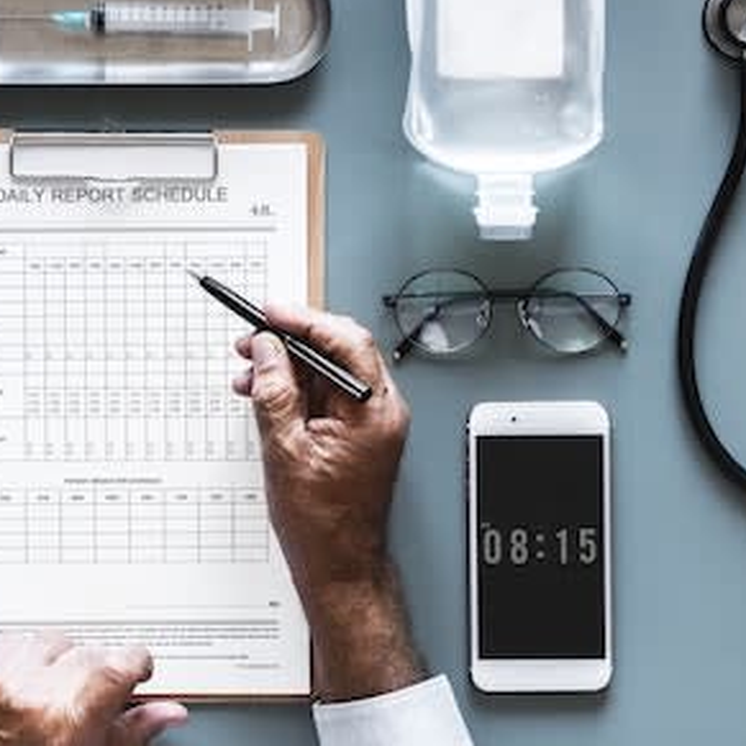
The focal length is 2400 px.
For this image, determine the depth of the printed form paper at (103, 416).
a) 2.59 m
b) 0.62 m
c) 5.31 m
d) 1.27 m
d
